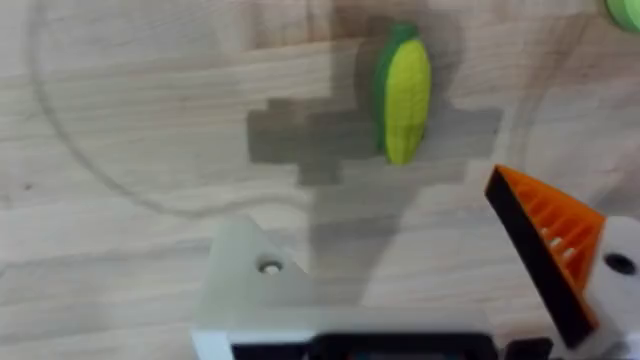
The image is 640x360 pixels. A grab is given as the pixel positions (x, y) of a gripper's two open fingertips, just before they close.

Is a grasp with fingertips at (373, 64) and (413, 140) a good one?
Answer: No

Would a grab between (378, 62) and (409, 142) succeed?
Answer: No

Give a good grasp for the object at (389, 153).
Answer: [[353, 101], [434, 90]]

